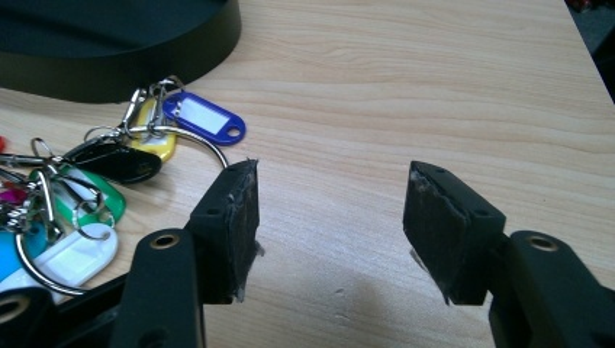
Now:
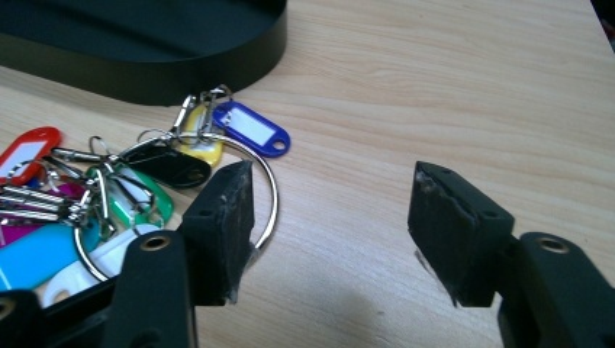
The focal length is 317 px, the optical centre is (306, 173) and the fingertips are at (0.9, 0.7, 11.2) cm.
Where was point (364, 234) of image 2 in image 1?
[323, 213]
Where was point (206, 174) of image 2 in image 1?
[156, 167]
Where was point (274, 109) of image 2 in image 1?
[229, 97]
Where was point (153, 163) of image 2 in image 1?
[101, 161]
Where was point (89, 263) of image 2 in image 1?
[33, 269]
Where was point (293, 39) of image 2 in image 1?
[247, 25]
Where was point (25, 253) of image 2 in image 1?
out of view
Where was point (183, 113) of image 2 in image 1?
[132, 108]
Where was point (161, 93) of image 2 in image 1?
[108, 89]
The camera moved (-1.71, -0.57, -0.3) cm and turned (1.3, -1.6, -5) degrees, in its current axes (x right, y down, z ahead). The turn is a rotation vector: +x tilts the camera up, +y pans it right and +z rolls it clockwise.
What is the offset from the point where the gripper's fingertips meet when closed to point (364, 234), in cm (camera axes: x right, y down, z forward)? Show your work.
Same point in image 1: (323, 213)
Lens distortion: small
Without the rotation = (323, 213) rotated by (-1.3, 1.6, 5) degrees = (328, 222)
Shift in x = 328 − 364 = -36 px
Pixels from centre = 328 − 306 = 22 px
Depth = (focal length × move right − pixels from centre × move ahead) / shift = (317 × (-1.71) − 22 × (-0.3)) / (-36) = (-542.07 − (-6.6)) / (-36) = -535.47 / (-36) = 14.9 cm
Right of the camera = (x − centre x) × depth / focal length = (364 − 306) × 14.9 / 317 = 2.7 cm
Down from the camera = (y − centre y) × depth / focal length = (234 − 173) × 14.9 / 317 = 2.9 cm
Offset = (right, down, depth) − fingertips = (2.7, 2.9, 14.9) − (0.9, 0.7, 11.2) = (1.8, 2.2, 3.7) cm
Between the fingers? no
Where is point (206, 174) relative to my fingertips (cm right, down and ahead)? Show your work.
Same point in image 1: (156, 167)
Lens distortion: small
Without the rotation = (156, 167) rotated by (-1.3, 1.6, 5) degrees = (168, 162)
Shift in x = 168 − 206 = -38 px
Pixels from centre = 168 − 306 = -138 px
Depth = (focal length × move right − pixels from centre × move ahead) / shift = (317 × (-1.71) − (-138) × (-0.3)) / (-38) = (-542.07 − 41.4) / (-38) = -583.47 / (-38) = 15.4 cm
Right of the camera = (x − centre x) × depth / focal length = (206 − 306) × 15.4 / 317 = -4.9 cm
Down from the camera = (y − centre y) × depth / focal length = (174 − 173) × 15.4 / 317 = 0.0 cm
Offset = (right, down, depth) − fingertips = (-4.9, 0.0, 15.4) − (0.9, 0.7, 11.2) = (-5.8, -0.7, 4.2) cm
Between the fingers? no
